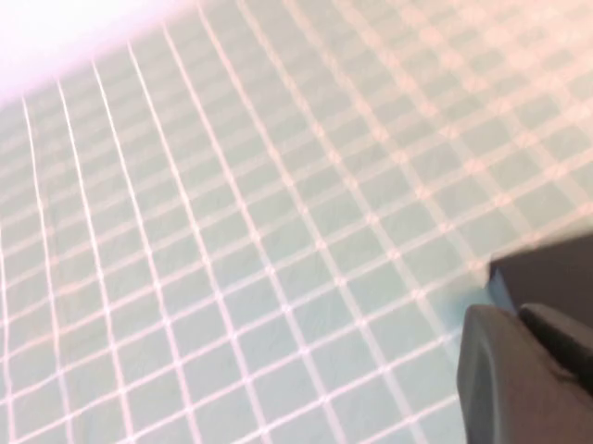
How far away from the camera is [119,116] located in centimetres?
64.9

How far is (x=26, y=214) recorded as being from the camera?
1.987ft

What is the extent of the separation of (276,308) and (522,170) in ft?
0.740

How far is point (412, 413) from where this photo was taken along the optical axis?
379 mm

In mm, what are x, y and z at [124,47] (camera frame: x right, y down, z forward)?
(-215, -234, 721)

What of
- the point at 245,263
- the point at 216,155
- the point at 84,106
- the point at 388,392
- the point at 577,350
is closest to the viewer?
the point at 577,350

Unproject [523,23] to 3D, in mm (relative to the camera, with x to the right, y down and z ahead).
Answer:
(217, -195, 531)

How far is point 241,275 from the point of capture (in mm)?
480

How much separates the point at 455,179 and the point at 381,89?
134 millimetres

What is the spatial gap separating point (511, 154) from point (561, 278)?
0.144m

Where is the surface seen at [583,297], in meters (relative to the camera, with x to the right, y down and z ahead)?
(0.176, 0.041, 0.342)

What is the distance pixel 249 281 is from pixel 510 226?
0.212m

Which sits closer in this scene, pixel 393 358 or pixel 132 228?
pixel 393 358

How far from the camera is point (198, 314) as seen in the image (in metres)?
0.472

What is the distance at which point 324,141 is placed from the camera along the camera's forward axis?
21.00 inches

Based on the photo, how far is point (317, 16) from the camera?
0.635 meters

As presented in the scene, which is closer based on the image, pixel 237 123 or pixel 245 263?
pixel 245 263

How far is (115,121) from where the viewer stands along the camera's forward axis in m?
0.646

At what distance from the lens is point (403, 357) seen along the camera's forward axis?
401 millimetres

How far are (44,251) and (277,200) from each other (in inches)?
9.73

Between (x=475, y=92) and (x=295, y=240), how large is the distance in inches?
8.35

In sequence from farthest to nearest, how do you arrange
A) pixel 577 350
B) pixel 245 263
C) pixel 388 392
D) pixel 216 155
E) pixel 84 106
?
pixel 84 106
pixel 216 155
pixel 245 263
pixel 388 392
pixel 577 350

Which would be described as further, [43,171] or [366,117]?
[43,171]
